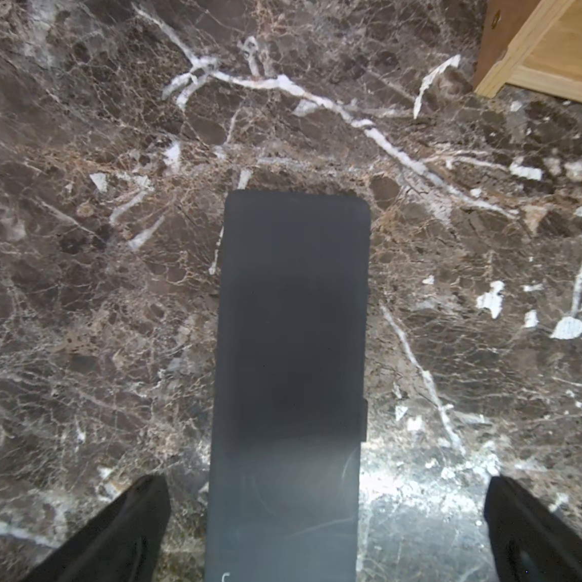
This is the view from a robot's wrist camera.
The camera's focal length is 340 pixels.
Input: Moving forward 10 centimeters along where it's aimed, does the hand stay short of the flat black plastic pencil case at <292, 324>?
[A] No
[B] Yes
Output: A
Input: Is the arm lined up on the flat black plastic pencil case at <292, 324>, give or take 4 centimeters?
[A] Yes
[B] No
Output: A
